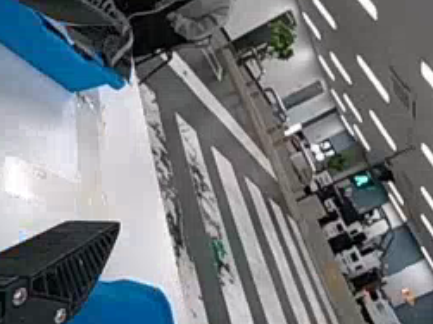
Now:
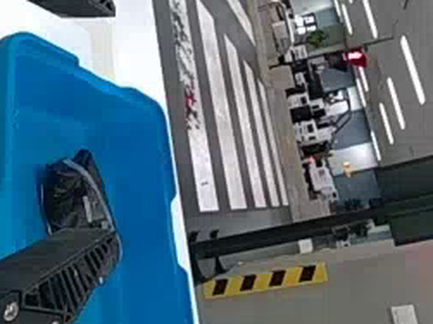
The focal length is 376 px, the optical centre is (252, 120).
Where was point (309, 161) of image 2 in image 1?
[363, 294]
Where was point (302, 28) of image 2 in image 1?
[321, 154]
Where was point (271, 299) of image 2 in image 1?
out of view
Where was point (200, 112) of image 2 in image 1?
[233, 263]
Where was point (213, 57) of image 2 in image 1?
[237, 202]
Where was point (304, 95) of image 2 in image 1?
[339, 222]
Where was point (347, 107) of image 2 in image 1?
[387, 226]
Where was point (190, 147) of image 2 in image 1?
[227, 306]
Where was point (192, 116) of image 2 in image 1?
[224, 270]
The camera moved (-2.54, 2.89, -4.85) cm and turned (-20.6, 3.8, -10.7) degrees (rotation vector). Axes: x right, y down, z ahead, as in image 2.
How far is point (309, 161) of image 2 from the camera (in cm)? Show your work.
Match in image 1: (363, 294)
Lens distortion: small
Without the rotation = (363, 294) rotated by (20.6, -3.8, 10.7) degrees = (309, 160)
Shift in y = 160 − 161 = -1 px, too small to triangulate
Depth by eye ≈ 946.4 cm
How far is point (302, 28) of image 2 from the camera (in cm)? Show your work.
Match in image 1: (321, 154)
Lens distortion: small
Without the rotation = (321, 154) rotated by (20.6, -3.8, 10.7) degrees = (302, 28)
Shift in x = 302 − 302 = 0 px, too small to triangulate
Depth by eye ≈ 787.4 cm
